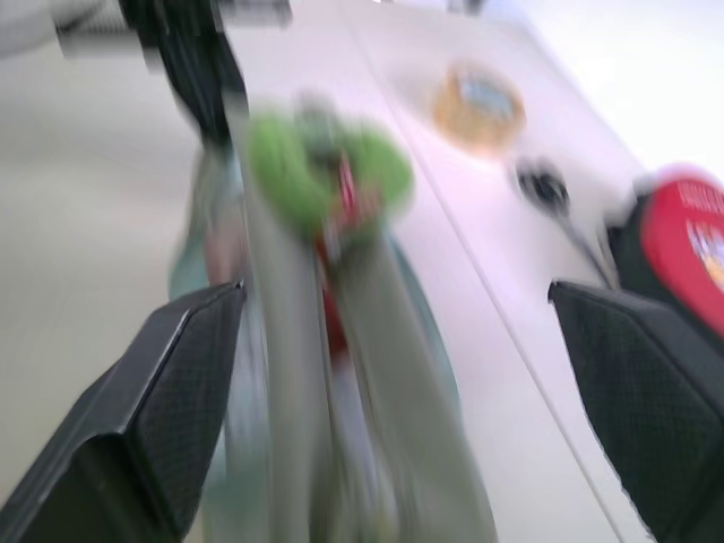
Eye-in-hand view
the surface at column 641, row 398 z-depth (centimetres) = 7
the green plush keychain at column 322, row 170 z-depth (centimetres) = 18
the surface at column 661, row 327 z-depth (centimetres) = 7
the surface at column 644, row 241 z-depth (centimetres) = 43
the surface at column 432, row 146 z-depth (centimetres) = 51
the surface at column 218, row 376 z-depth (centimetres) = 8
